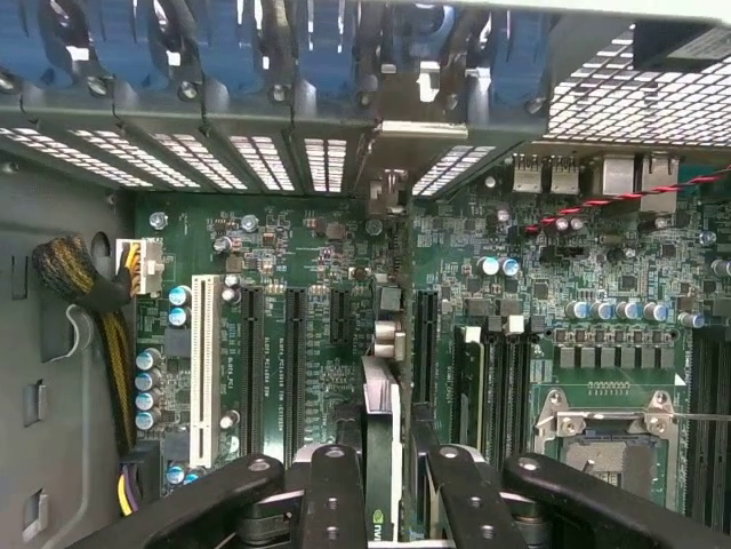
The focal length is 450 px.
Give the depth of the motherboard at x=307, y=378 relative to the camera.
Options: 21.3 centimeters | 11.8 centimeters
Answer: 21.3 centimeters
Tell me how far into the scene the spot at pixel x=197, y=519 sits, measured from the camera.
Options: 5.1 centimeters | 8.1 centimeters | 2.0 centimeters | 3.1 centimeters
Answer: 8.1 centimeters
Which is closest to the camera between the spot at pixel x=499, y=231 and the spot at pixel x=81, y=160?
Options: the spot at pixel x=81, y=160 | the spot at pixel x=499, y=231
Answer: the spot at pixel x=81, y=160
Of the spot at pixel x=540, y=110 and the spot at pixel x=255, y=162, is the latter farther from the camera?
Options: No | Yes
Answer: Yes
Which one is closer to the lens, the spot at pixel x=18, y=366 or the spot at pixel x=275, y=196, in this image?
Options: the spot at pixel x=18, y=366 | the spot at pixel x=275, y=196
Answer: the spot at pixel x=18, y=366
Can you measure the motherboard at x=307, y=378 to the spot at pixel x=499, y=231?
Options: 11.6 centimeters | 18.5 centimeters | 29.5 centimeters | 47.0 centimeters
Answer: 11.6 centimeters
distance the spot at pixel x=255, y=162 and the spot at pixel x=18, y=366
Options: 6.2 centimeters | 10.0 centimeters | 16.3 centimeters | 26.4 centimeters
Answer: 10.0 centimeters
